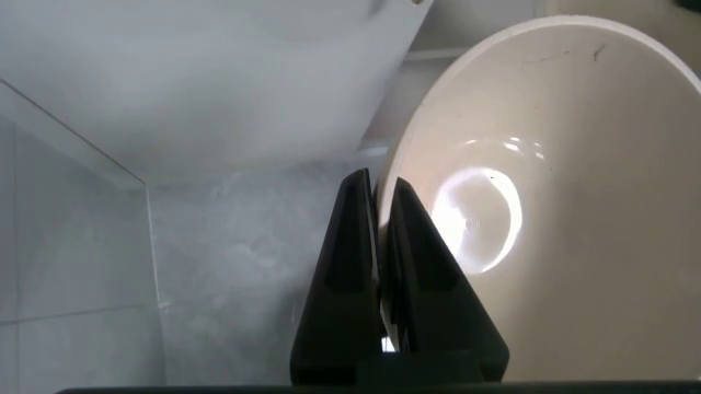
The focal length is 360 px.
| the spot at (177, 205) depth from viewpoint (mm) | 742 |
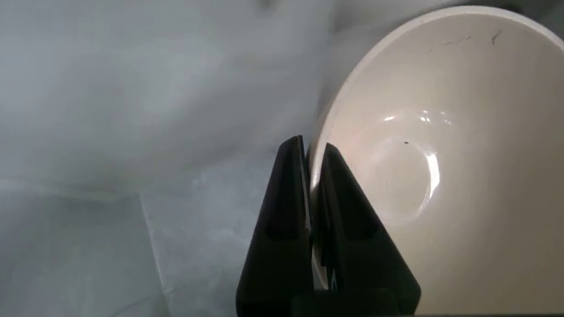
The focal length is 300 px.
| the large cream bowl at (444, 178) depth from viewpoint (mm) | 169 |
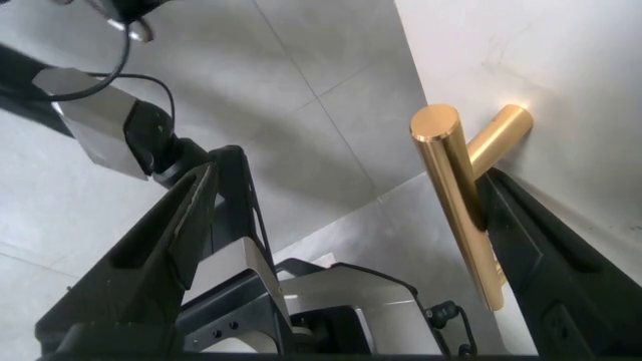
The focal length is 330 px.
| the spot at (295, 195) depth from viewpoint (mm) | 931 |
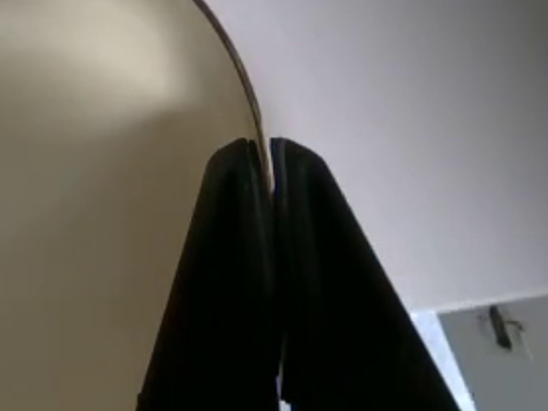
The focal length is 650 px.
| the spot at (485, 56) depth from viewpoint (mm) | 209 |
